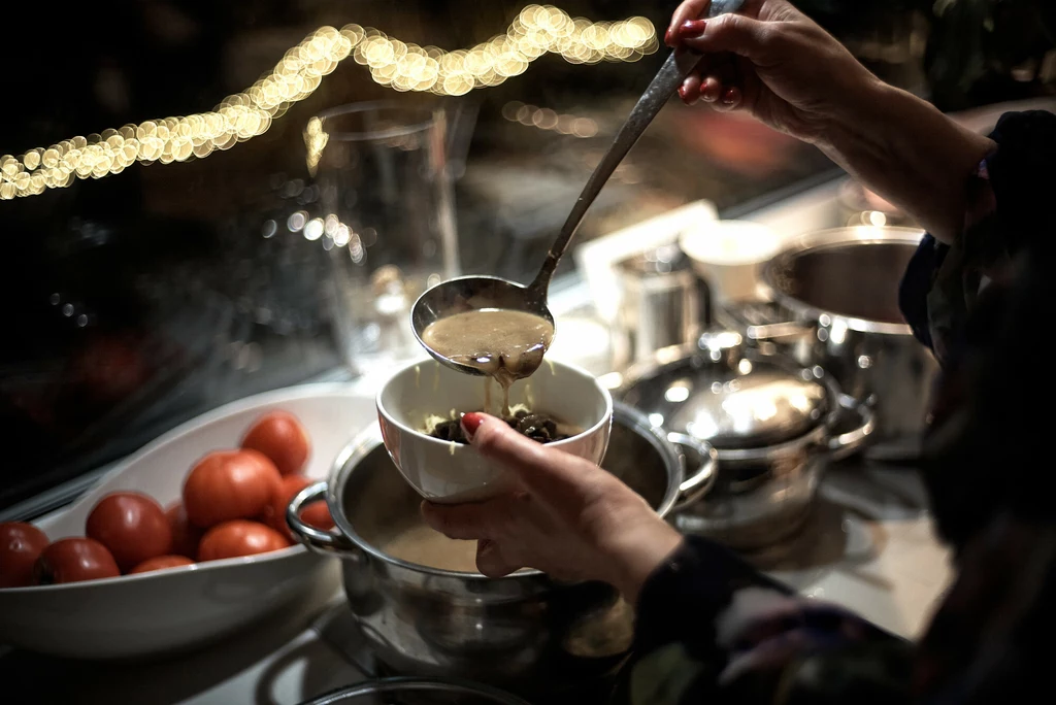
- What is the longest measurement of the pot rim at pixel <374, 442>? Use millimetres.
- ~240 mm.
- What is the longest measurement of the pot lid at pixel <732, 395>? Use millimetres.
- ~154 mm.
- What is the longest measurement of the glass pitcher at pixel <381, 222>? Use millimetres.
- ~239 mm.
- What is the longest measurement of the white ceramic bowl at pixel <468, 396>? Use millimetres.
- ~147 mm.
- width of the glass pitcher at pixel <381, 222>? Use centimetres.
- ~13.6 cm.
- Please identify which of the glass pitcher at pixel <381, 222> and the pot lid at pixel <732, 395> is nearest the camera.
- The pot lid.
